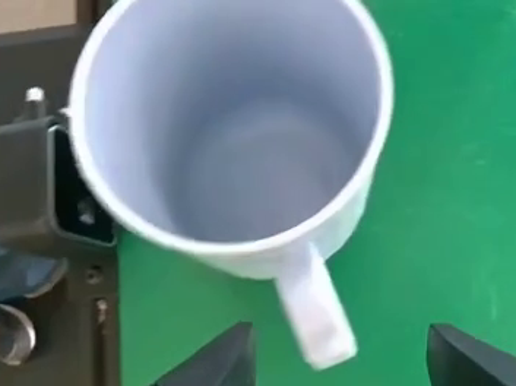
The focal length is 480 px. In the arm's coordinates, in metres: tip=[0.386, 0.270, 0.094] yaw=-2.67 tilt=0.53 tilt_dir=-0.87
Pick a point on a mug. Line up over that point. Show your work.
Mug: at (231, 95)
Spot straight below the gripper: (365, 343)
Gap right in the image ≈ -0.047 m
Gap up in the image ≈ 0.093 m
Image right, in the arm's axes = (cos(yaw), sin(yaw)) = (cos(-2.67), sin(-2.67)) = (-0.891, -0.454)
Image up, in the arm's axes = (-sin(yaw), cos(yaw)) = (0.454, -0.891)
Move = gap right × image right + gap up × image up = -0.047 × (-0.891, -0.454) + 0.093 × (0.454, -0.891) = (0.084, -0.062) m
New position = tip + move = (0.386, 0.270) + (0.084, -0.062) = (0.470, 0.208) m
Length of the move = √(0.084² + (-0.062)²) = 0.104 m
Lined up already (within 0.02 m)? 0.104 ≥ 0.02, so no
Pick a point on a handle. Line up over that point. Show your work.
Handle: at (309, 271)
Spot straight below the gripper: (365, 343)
Gap right in the image ≈ -0.012 m
Gap up in the image ≈ 0.020 m
Image right, in the arm's axes = (cos(yaw), sin(yaw)) = (cos(-2.67), sin(-2.67)) = (-0.891, -0.454)
Image up, in the arm's axes = (-sin(yaw), cos(yaw)) = (0.454, -0.891)
Move = gap right × image right + gap up × image up = -0.012 × (-0.891, -0.454) + 0.020 × (0.454, -0.891) = (0.020, -0.012) m
New position = tip + move = (0.386, 0.270) + (0.020, -0.012) = (0.406, 0.258) m
Length of the move = √(0.020² + (-0.012)²) = 0.023 m
Lined up already (within 0.02 m)? 0.023 ≥ 0.02, so no
